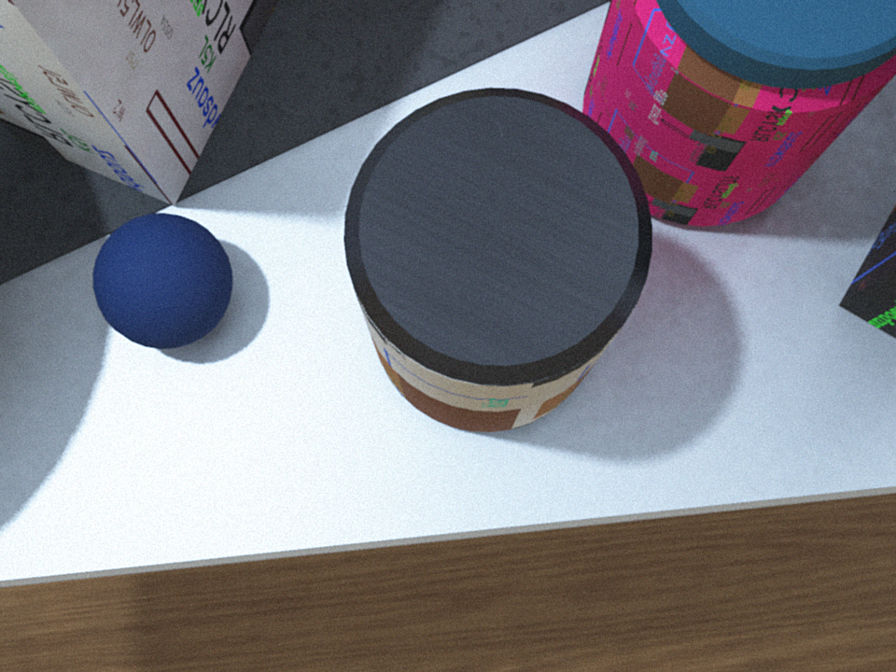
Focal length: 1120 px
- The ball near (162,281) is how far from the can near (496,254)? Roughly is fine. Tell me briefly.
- About 5 inches apart.
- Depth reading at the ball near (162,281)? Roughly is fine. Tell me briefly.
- I'd say 13 inches.
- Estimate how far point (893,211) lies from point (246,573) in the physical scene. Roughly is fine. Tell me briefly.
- Somewhere around 32 inches.
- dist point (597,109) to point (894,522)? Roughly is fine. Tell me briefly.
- My estimate is 34 inches.
